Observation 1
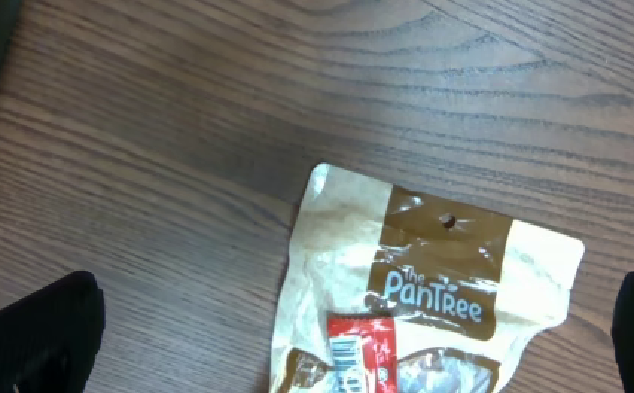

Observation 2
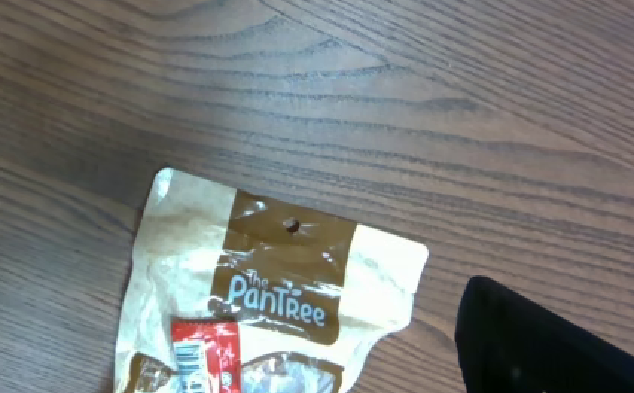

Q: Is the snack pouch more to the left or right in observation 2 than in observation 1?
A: left
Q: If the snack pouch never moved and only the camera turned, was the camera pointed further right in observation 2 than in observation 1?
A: yes
